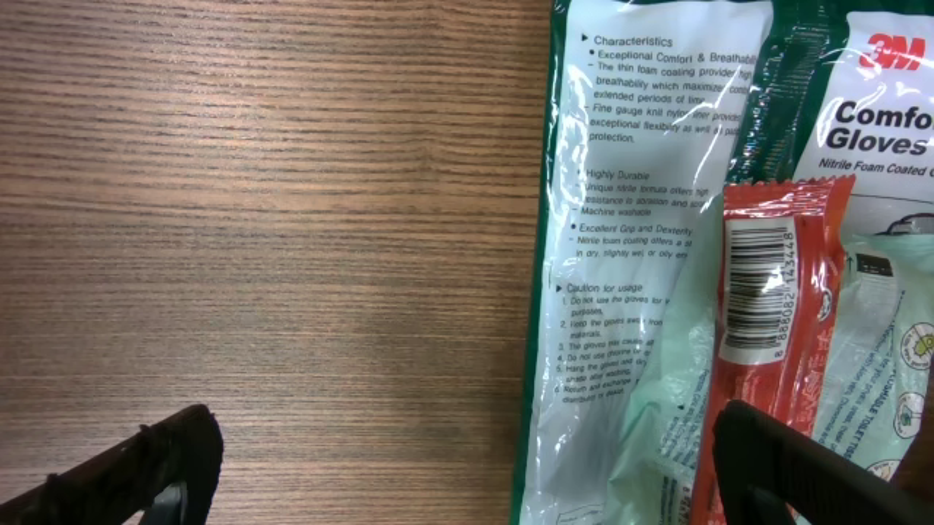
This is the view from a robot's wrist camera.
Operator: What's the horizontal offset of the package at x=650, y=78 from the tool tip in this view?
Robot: I'd say 4.8 cm right.
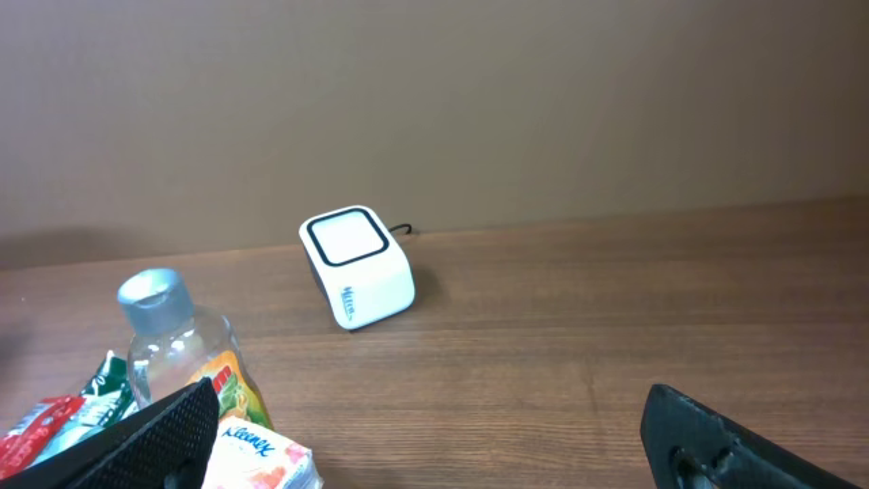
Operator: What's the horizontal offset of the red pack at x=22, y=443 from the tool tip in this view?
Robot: I'd say 29.0 cm left.
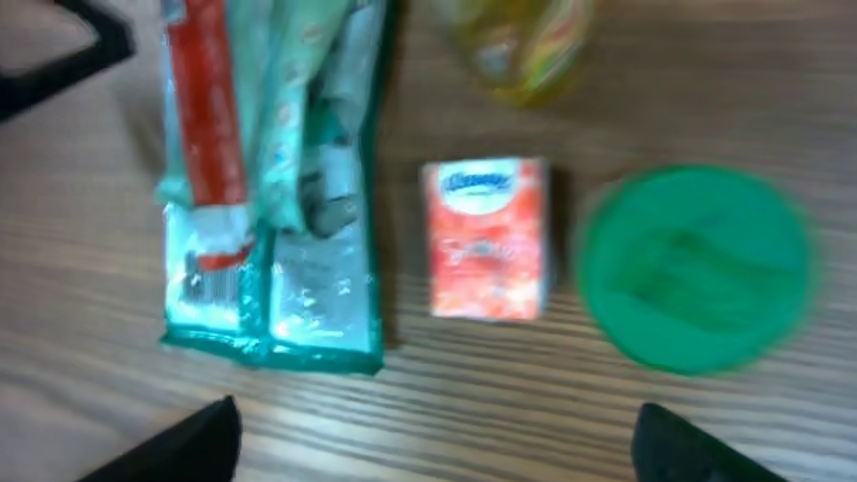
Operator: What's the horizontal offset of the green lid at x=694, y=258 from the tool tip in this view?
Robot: I'd say 7.8 cm right.
